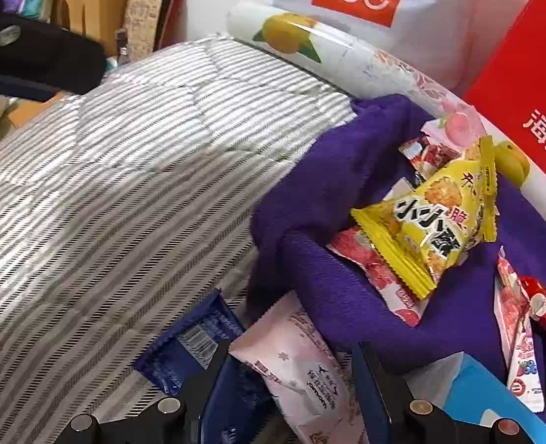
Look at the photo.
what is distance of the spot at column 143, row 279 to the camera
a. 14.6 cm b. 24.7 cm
a.
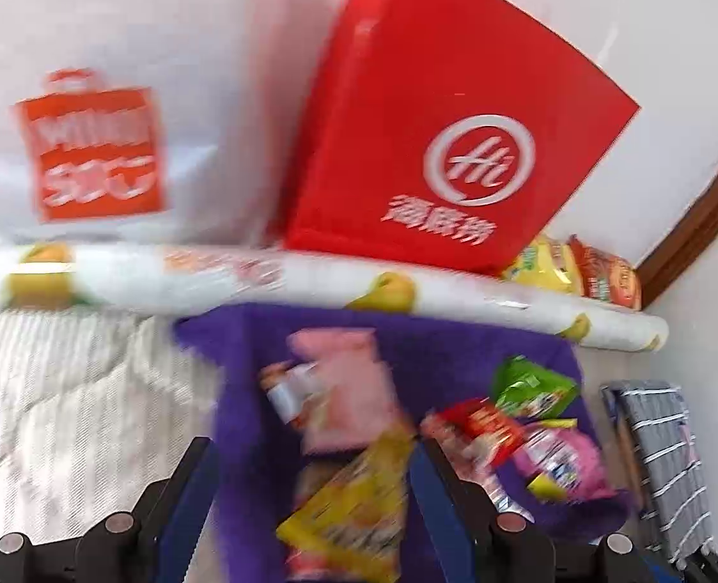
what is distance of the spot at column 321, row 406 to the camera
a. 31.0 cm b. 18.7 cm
b.
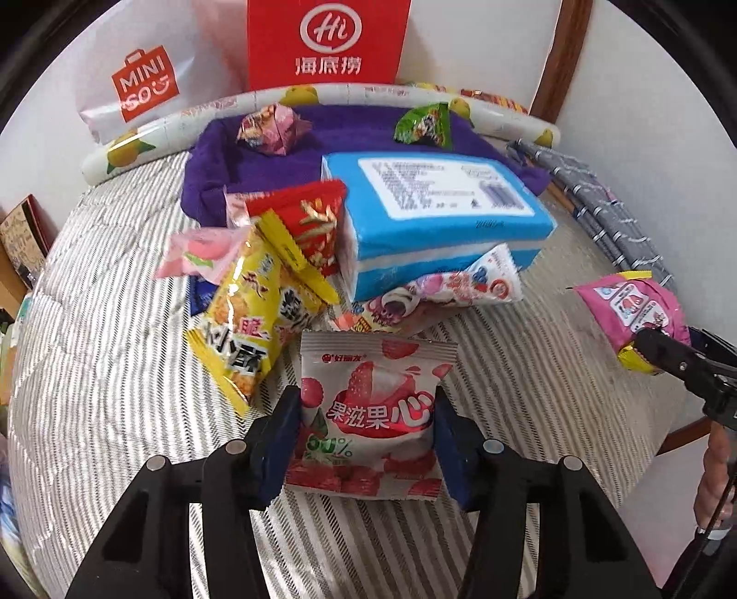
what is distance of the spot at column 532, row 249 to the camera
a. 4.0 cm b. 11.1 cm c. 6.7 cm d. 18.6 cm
d.
